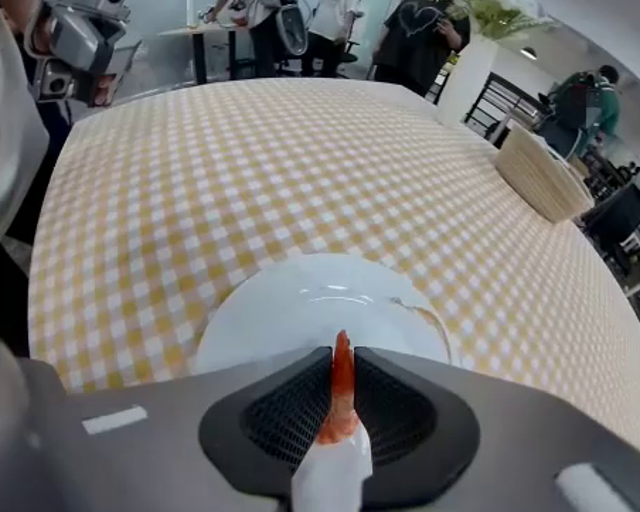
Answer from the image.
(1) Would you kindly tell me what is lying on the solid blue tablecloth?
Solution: The tablecloth is actually yellow and white checkered rather than solid blue, and a white dish is resting on it.
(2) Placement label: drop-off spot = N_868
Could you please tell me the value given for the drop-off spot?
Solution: The value given for the drop-off spot is N_868.
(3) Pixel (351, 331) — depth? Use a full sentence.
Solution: In camera coordinates, pixel (351, 331) has a depth of 12.7 centimetres.
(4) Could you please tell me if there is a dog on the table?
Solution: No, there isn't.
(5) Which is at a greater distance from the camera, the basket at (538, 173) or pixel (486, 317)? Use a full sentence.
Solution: Between the basket at (538, 173) and pixel (486, 317), the more distant from the lens is the basket at (538, 173).
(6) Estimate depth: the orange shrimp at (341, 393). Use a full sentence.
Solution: The range from the camera to the orange shrimp at (341, 393) is 10.1 centimetres.
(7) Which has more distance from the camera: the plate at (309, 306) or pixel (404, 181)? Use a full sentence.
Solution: Comparing pixel (404, 181) with the plate at (309, 306), the object at greater depth is pixel (404, 181).
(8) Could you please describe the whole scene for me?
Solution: A gripper with black fingertips holds an orange and white item that looks like a shrimp above a white dish. The dish sits on a table with a checkered cloth, with a woven basket-like object near the table's right edge. Several people, some furniture and a green plant can be seen in the background.
